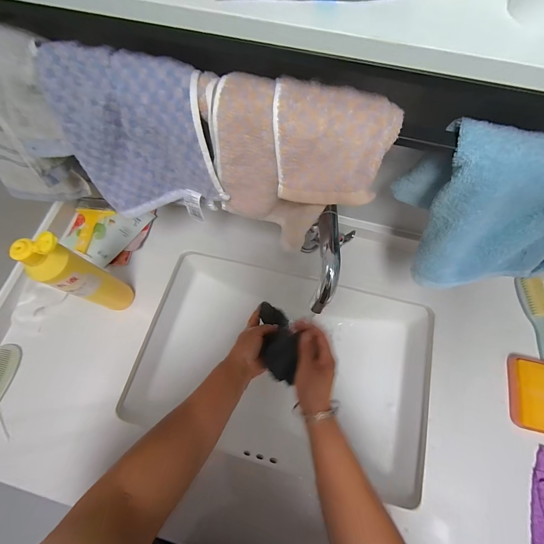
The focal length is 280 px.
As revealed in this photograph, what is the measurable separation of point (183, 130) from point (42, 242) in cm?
21.6

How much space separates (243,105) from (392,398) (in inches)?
22.79

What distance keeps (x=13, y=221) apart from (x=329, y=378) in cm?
72.4

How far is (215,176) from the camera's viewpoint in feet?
1.051

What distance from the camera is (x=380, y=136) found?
24.1 cm

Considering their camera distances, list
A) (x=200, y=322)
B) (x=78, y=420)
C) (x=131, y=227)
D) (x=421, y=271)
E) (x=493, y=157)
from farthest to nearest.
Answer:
(x=200, y=322), (x=131, y=227), (x=78, y=420), (x=421, y=271), (x=493, y=157)

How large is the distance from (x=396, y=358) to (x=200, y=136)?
21.88 inches

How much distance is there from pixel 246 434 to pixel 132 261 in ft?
1.345

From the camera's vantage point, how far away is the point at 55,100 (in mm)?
284

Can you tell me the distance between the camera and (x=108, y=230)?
588mm

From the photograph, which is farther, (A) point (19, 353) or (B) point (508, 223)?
(A) point (19, 353)

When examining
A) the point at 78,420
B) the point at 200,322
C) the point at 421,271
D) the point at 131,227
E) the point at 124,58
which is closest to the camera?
the point at 124,58

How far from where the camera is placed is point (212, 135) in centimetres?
28.7

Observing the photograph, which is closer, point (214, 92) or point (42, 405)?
point (214, 92)

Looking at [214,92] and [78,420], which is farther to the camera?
[78,420]

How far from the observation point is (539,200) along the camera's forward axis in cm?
25.6

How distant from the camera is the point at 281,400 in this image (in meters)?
0.571

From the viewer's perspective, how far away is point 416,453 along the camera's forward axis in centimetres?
47.5

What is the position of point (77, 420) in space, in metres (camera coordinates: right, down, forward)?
(-0.338, 0.257, 0.482)

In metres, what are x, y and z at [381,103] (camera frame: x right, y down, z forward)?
(0.094, -0.145, 0.239)

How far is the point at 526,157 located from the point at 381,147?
0.118 m

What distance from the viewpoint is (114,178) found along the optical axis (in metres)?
0.356

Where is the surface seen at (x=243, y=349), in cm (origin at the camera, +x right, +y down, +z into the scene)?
(-4.8, 12.9, 46.4)
